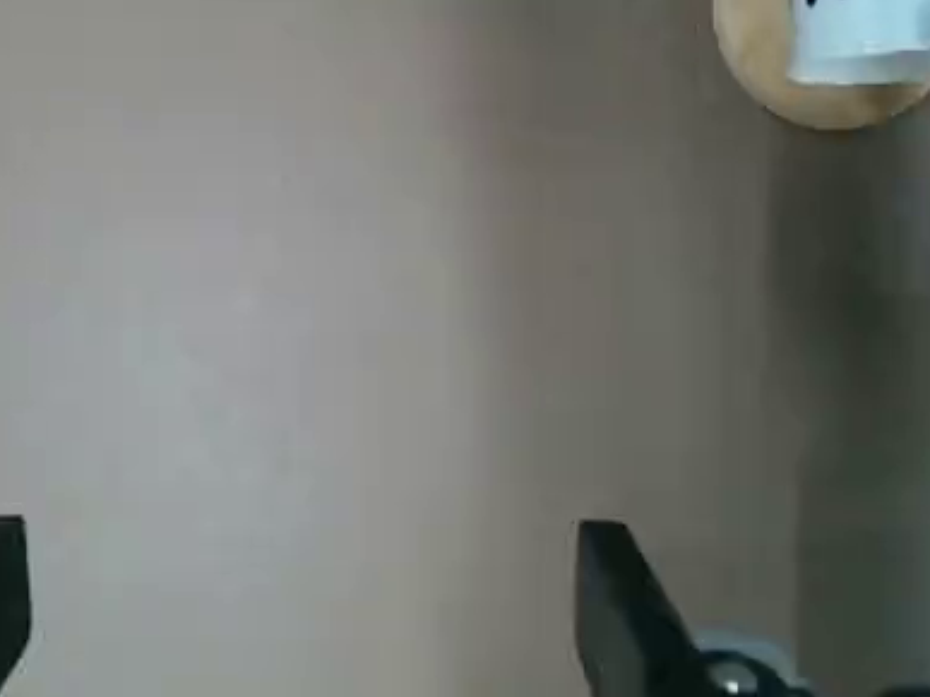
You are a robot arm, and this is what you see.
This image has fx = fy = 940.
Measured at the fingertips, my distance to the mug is 326 mm.
